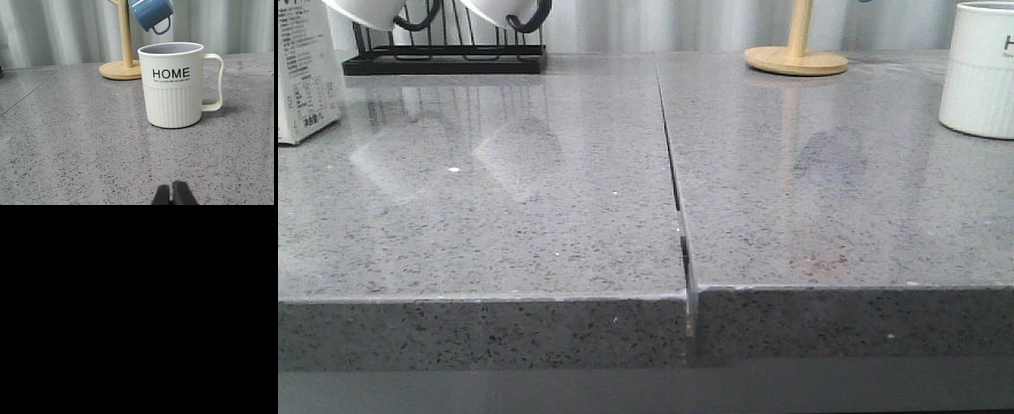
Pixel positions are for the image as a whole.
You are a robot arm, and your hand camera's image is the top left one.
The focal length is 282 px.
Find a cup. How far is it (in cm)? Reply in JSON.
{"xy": [172, 85], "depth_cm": 32.8}
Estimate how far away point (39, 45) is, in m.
0.732
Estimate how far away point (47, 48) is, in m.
0.739
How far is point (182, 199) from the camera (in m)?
0.097
